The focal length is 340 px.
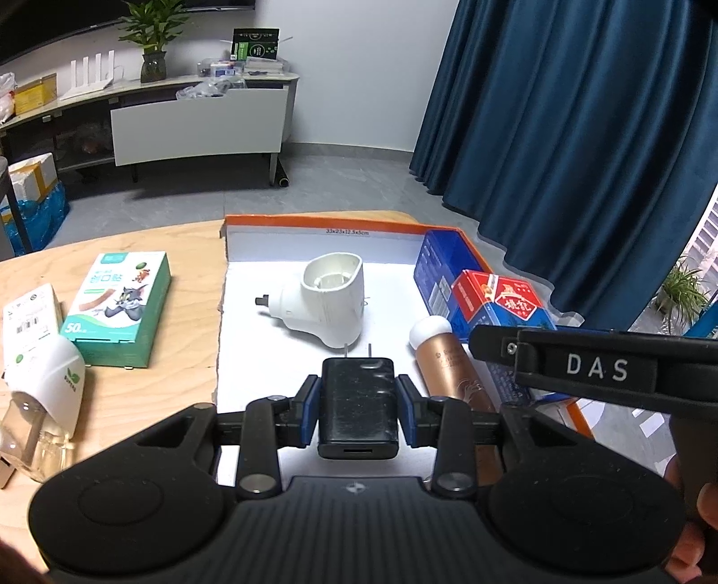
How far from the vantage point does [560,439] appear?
74 millimetres

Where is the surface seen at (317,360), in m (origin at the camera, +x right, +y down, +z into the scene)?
(-0.028, 0.037, 0.230)

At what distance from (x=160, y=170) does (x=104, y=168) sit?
1.071 feet

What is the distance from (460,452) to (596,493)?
35mm

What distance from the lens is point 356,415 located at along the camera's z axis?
5.20 inches

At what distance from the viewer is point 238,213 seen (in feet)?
3.45

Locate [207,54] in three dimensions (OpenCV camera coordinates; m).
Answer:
(-0.629, -1.065, 1.002)

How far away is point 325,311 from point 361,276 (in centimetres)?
3.2

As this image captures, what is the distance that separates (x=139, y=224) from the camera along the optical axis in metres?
0.91

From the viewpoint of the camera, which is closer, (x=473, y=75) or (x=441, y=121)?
(x=473, y=75)

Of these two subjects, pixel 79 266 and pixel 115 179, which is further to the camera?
pixel 115 179

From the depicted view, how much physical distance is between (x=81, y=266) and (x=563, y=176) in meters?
1.17

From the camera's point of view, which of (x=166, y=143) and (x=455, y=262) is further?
(x=166, y=143)

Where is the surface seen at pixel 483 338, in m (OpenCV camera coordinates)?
(0.056, 0.014, 0.141)

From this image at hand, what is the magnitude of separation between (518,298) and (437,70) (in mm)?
1659

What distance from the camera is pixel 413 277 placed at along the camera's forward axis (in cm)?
31.2

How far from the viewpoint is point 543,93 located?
826 mm

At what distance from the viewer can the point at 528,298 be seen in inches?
7.31

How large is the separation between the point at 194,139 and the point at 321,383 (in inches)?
42.38

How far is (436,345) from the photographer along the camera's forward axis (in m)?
0.22

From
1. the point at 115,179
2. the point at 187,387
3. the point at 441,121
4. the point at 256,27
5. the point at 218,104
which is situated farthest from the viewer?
the point at 441,121

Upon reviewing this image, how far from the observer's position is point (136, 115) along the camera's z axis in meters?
0.75

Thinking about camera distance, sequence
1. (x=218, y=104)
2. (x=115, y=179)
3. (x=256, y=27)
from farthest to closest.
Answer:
(x=115, y=179), (x=256, y=27), (x=218, y=104)
